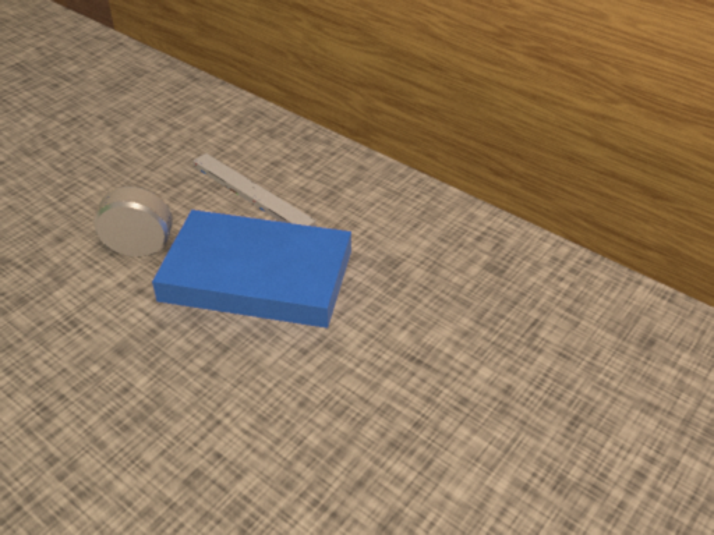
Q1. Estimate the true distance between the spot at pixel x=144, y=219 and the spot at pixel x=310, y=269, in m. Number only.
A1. 0.20

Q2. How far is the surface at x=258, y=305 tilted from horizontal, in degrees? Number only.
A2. 90

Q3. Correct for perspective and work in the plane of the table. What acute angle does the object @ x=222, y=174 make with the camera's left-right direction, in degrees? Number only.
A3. 42

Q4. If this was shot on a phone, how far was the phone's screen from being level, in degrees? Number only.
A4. 46

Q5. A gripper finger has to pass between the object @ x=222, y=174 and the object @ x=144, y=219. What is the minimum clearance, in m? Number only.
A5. 0.11

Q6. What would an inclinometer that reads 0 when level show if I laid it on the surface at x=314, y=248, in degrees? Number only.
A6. 0

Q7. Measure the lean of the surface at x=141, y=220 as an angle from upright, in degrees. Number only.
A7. 0

